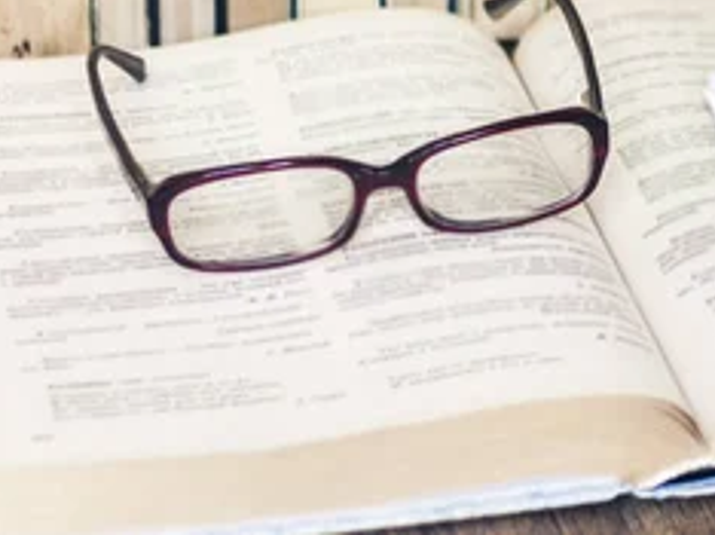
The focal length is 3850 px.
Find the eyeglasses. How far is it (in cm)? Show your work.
Pixel: (343, 184)
Edge pixels: (148, 209), (606, 142)
Size in the image = sqrt((606 - 148)^2 + (209 - 142)^2) = 463 px
Actual size: about 13.3 cm
Distance from the camera = focal length * actual size / size in the image = 3850 * 13.3 / 463 = 110.6 cm
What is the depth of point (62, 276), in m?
1.06
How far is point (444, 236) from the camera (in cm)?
108.7
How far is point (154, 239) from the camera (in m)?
1.08
